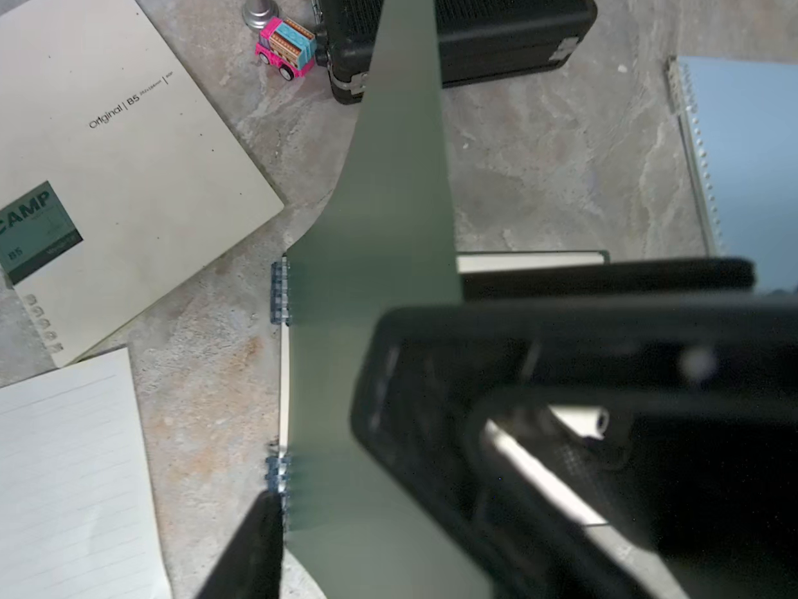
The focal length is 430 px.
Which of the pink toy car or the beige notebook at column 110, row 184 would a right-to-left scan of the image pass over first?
the pink toy car
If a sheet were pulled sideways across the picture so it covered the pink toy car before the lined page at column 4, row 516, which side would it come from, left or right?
right
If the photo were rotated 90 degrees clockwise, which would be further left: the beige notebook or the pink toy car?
the beige notebook
